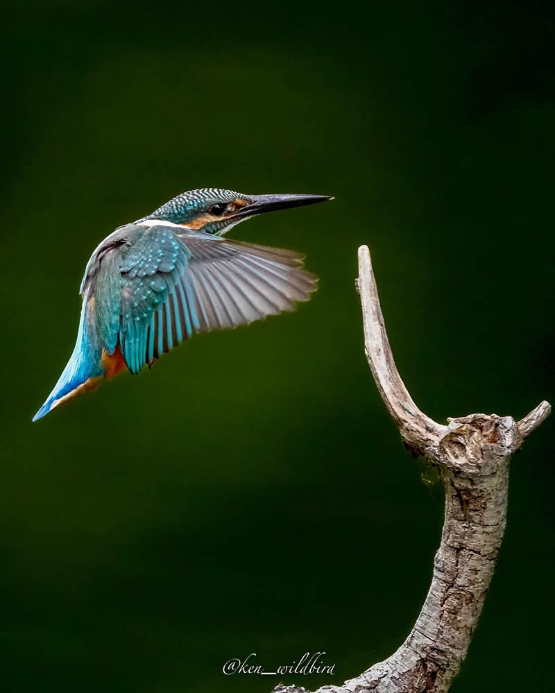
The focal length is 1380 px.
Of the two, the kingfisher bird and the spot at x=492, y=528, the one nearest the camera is the spot at x=492, y=528.
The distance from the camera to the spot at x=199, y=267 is 59.3cm.
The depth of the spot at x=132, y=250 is 59.9cm.
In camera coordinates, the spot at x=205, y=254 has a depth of 59.2cm.
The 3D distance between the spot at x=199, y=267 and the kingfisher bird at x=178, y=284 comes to 1.2cm.
